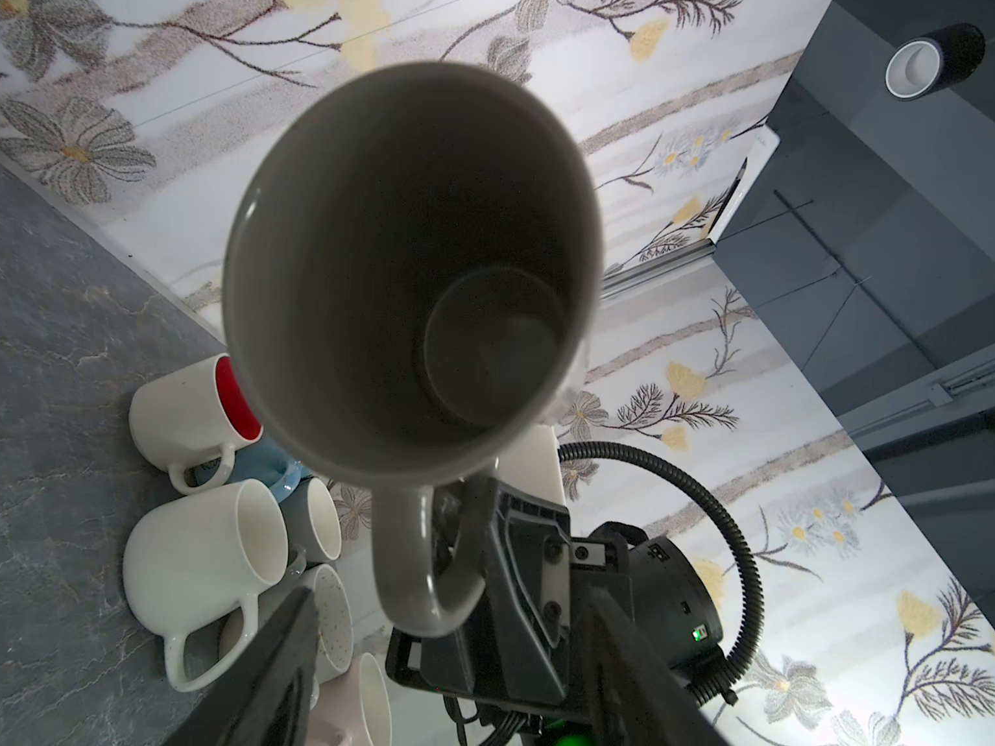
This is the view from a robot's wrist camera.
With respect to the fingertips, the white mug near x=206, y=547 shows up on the left side of the frame.
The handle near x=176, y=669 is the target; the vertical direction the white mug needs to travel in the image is down.
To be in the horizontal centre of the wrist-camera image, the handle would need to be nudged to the right.
